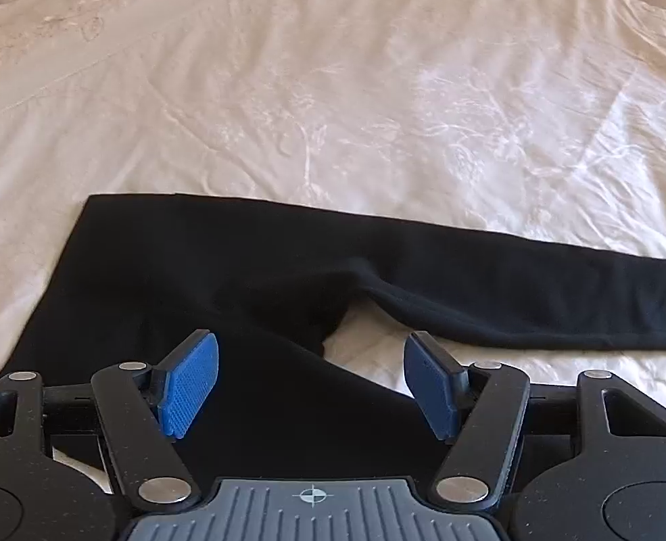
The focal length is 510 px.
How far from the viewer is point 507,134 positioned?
1.895 feet

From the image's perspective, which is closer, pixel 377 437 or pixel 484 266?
pixel 377 437

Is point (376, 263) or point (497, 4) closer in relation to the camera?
point (376, 263)

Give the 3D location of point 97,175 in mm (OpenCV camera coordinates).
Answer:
(-293, -114, 571)

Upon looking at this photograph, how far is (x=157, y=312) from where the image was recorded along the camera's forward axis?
445 mm

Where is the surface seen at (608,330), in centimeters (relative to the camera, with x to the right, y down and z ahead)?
(25.7, 6.1, 41.9)

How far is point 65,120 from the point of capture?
0.62 metres

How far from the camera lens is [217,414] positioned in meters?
0.39

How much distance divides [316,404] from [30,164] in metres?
0.50

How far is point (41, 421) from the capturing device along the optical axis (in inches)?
2.95

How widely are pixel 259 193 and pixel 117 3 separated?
0.49 meters

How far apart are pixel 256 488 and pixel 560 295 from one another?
1.459 ft

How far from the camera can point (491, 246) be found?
1.586ft

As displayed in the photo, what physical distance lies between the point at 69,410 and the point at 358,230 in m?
0.42

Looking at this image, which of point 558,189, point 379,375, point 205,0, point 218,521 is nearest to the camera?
point 218,521

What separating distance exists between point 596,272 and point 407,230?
0.20m

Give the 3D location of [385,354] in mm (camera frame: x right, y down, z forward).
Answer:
(44, 72, 424)

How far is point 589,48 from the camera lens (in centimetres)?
69.2

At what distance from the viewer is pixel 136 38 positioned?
2.306 ft

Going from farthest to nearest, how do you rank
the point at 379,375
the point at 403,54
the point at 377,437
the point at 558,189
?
the point at 403,54, the point at 558,189, the point at 379,375, the point at 377,437

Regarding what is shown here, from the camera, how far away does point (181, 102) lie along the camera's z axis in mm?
648

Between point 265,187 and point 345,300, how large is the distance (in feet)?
0.62

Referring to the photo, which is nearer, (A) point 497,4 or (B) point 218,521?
(B) point 218,521
